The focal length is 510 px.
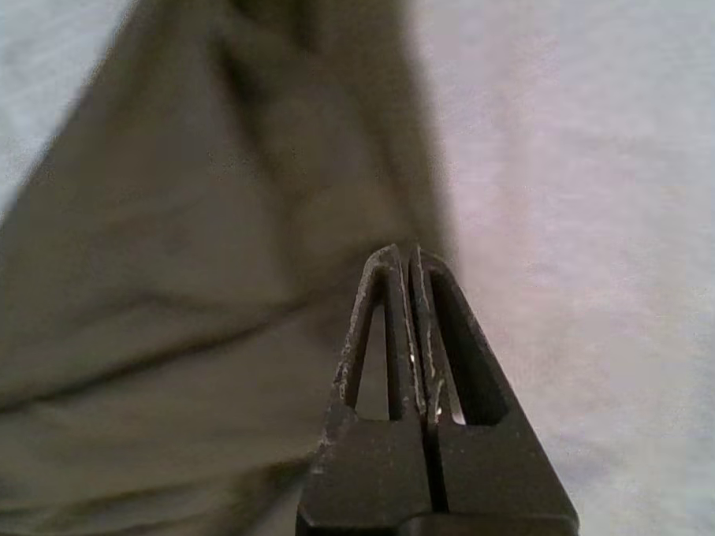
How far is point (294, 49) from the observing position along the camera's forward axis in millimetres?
169

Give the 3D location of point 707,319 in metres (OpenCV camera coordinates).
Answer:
(0.132, 0.020, 0.189)

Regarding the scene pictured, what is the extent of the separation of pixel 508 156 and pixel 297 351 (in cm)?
10.4

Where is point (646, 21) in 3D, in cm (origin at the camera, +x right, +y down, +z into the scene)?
(10.8, -9.2, 18.7)

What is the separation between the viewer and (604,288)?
18.7 centimetres

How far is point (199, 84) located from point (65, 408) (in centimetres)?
11.4

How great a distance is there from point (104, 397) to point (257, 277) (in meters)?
0.06

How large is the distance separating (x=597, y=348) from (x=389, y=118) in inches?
4.51

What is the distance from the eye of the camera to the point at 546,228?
187 mm

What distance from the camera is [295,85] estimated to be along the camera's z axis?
16.7 cm

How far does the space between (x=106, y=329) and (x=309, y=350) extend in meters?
0.07

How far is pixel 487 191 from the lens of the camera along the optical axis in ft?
0.61

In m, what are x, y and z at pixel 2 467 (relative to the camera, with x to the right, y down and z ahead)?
(-0.113, 0.063, 0.160)

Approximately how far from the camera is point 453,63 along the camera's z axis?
0.608ft

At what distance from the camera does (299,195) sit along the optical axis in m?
0.17

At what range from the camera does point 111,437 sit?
0.16 metres

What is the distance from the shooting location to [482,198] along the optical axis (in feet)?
0.61
